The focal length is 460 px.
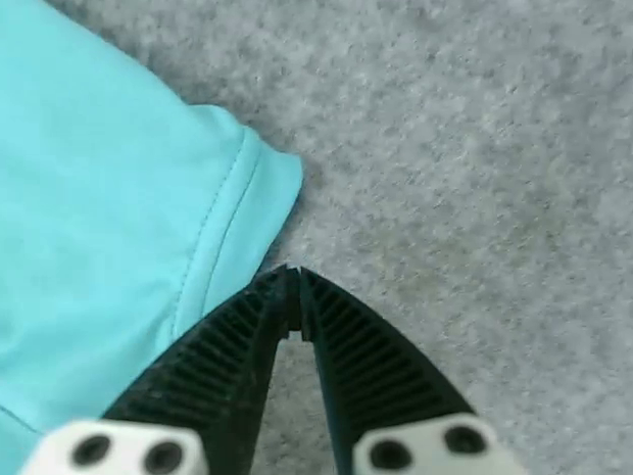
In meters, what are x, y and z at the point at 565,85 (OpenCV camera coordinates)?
(0.094, -0.058, 0.176)

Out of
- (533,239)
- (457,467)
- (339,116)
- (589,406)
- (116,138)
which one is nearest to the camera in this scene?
(457,467)

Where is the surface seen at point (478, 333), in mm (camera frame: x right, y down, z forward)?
(71, 42, 206)

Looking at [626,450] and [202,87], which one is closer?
[202,87]

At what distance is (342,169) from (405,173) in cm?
2.5

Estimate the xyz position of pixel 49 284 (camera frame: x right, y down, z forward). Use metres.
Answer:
(-0.088, 0.015, 0.153)

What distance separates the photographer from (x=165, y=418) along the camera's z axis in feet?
0.272

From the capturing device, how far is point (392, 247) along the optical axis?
0.184 meters

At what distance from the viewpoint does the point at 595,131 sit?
0.185 metres

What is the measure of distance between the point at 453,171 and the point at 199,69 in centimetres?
10.0

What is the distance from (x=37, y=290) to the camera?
0.153m

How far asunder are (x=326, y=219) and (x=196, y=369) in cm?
9.1

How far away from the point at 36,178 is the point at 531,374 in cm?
21.9

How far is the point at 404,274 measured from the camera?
18.9 cm

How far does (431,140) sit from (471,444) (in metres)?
0.120

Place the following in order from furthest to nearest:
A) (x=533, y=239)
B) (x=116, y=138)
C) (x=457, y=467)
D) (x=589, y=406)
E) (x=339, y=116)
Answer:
(x=589, y=406) → (x=533, y=239) → (x=339, y=116) → (x=116, y=138) → (x=457, y=467)

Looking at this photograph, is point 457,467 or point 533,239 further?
point 533,239

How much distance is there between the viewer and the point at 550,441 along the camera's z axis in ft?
0.780

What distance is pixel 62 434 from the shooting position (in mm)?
76

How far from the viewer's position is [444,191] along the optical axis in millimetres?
181

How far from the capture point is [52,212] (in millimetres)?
146

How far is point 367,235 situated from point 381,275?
19mm
